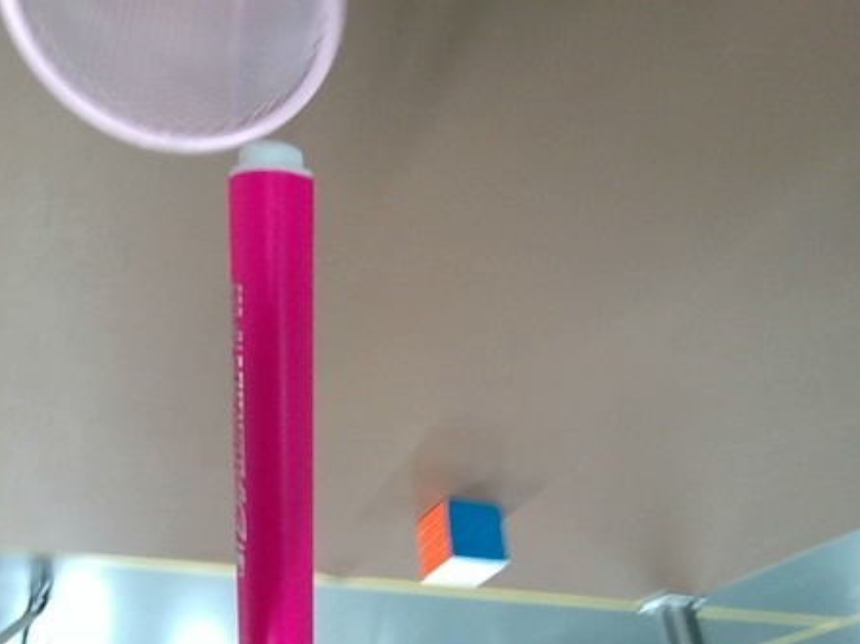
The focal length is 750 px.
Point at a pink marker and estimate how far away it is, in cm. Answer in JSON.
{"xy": [272, 448], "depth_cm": 12.5}
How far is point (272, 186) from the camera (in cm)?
11.4
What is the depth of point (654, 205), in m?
0.386
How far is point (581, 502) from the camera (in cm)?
70.9
